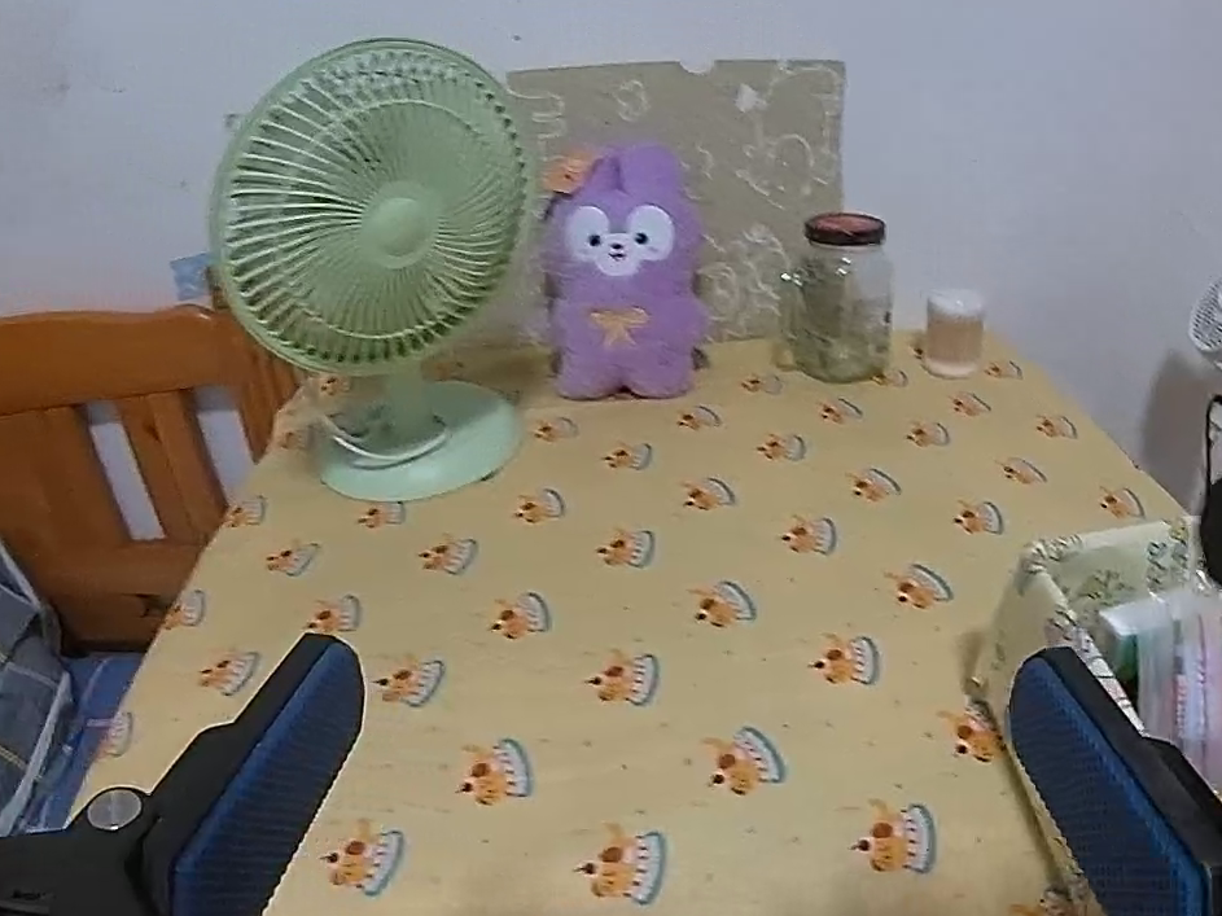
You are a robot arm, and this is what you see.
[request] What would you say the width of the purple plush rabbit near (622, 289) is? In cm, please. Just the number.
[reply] 13.1
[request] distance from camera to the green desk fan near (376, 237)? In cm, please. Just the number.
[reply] 43.2
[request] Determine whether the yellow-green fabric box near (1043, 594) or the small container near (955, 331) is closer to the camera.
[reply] yellow-green fabric box
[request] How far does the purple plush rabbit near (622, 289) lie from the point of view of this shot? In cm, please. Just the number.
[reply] 65.5
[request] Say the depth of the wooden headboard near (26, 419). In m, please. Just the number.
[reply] 0.696
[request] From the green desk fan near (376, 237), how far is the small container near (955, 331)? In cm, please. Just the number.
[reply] 49.8
